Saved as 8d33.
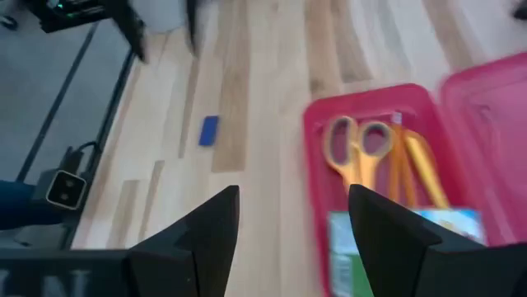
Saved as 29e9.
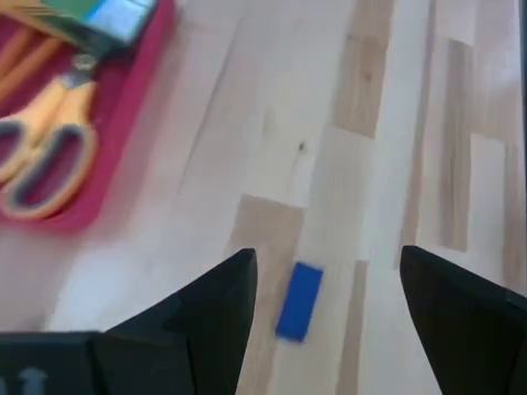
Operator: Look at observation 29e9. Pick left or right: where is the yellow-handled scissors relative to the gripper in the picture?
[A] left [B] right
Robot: [A]
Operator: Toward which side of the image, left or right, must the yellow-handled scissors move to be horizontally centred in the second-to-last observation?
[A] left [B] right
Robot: [A]
